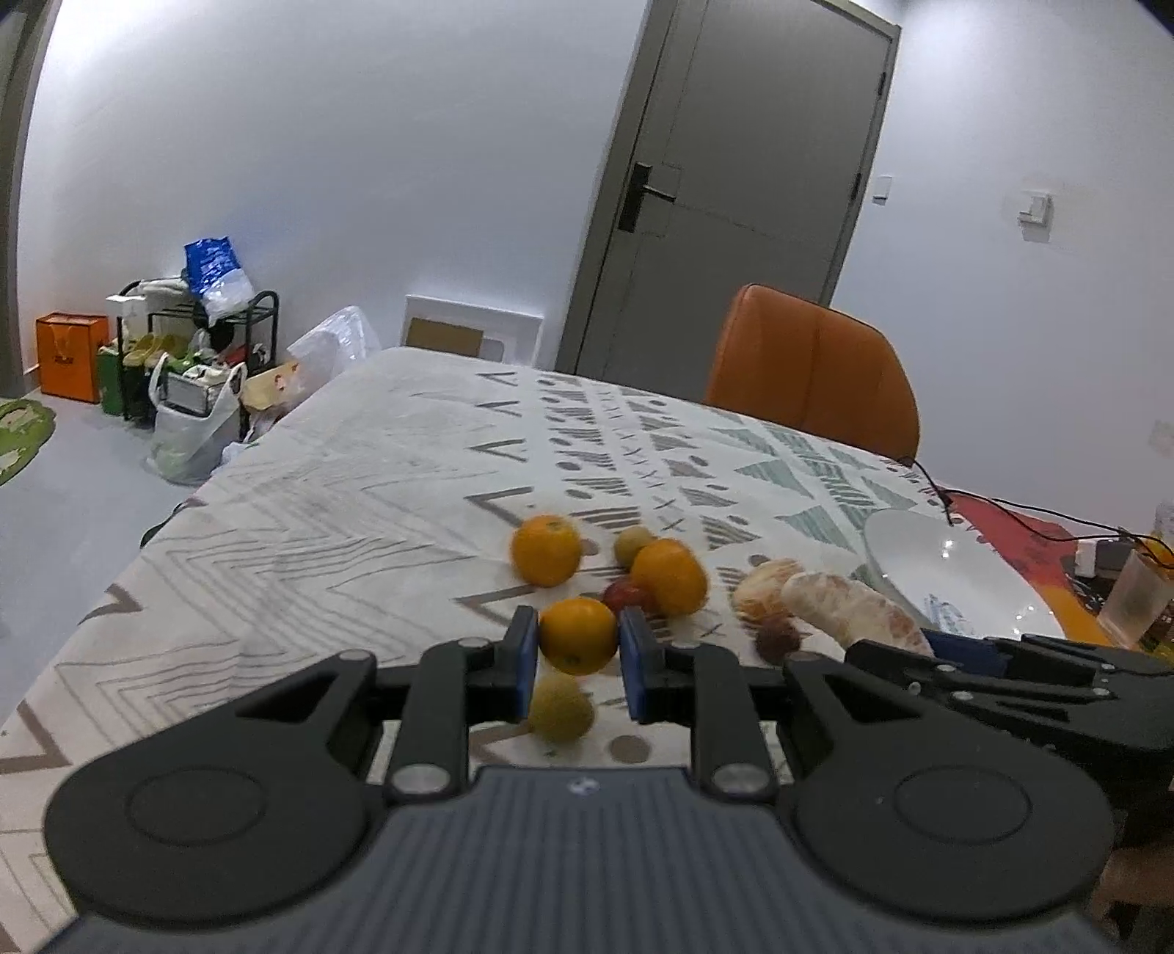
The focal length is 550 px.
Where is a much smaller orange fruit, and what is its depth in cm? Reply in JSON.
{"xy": [548, 544], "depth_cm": 27.7}
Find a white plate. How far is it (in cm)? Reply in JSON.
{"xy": [943, 574], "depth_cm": 39.0}
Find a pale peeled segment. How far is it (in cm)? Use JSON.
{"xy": [850, 610], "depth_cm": 20.7}
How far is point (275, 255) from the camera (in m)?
1.530
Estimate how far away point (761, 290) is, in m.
0.854
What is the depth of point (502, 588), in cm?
27.7
